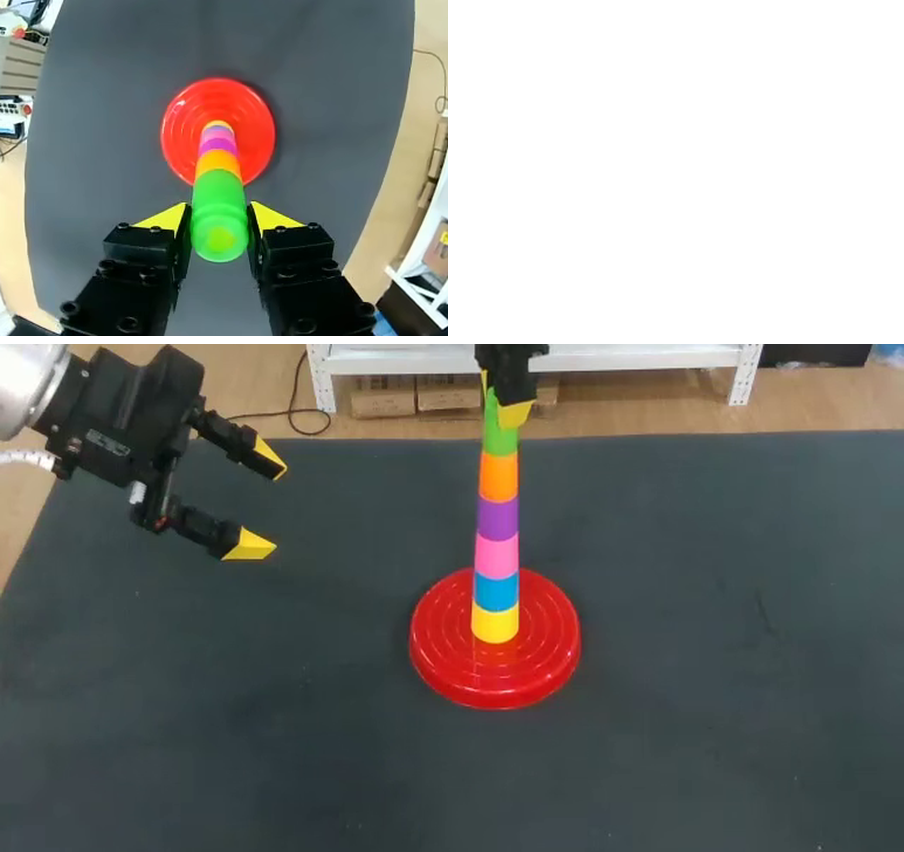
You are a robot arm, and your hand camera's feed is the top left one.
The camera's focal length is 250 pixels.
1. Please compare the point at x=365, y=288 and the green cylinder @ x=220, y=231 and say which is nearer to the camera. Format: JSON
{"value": "green cylinder @ x=220, y=231"}
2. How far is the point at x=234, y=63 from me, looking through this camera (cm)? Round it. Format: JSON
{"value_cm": 35}
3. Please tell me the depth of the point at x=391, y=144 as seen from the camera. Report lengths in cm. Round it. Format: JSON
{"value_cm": 39}
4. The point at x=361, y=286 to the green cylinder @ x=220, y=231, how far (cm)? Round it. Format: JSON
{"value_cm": 183}
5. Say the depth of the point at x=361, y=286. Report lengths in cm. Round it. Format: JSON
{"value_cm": 140}
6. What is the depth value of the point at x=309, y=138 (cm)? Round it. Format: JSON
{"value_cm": 38}
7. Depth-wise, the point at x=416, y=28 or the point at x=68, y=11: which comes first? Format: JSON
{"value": "point at x=68, y=11"}
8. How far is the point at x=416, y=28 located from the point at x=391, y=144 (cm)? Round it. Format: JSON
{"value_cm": 130}
